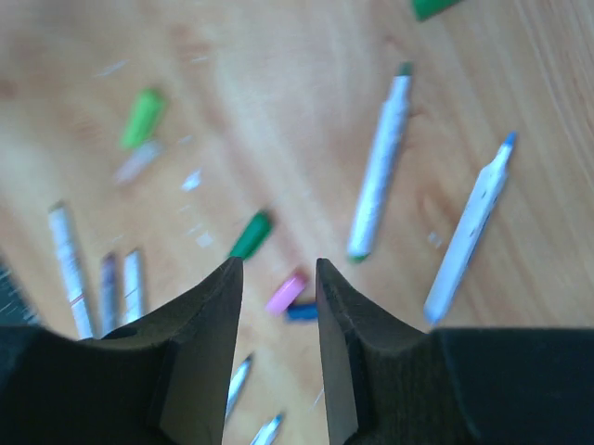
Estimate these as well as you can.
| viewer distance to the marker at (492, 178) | 18.1 cm |
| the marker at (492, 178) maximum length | 11.1 cm |
